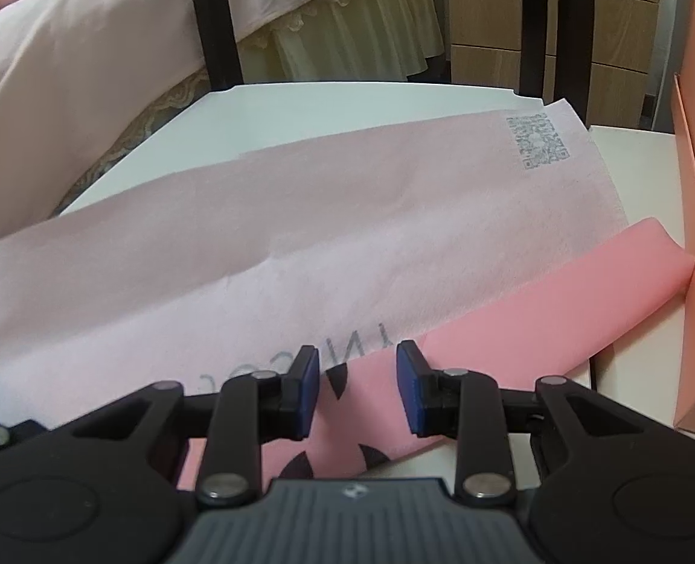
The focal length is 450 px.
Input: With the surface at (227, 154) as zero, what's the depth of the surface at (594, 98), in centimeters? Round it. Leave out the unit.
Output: 40
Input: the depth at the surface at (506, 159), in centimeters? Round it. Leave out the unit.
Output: 20
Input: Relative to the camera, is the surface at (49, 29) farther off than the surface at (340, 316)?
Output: Yes
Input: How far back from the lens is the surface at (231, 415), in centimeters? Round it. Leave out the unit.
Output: 8
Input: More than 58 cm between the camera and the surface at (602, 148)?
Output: No
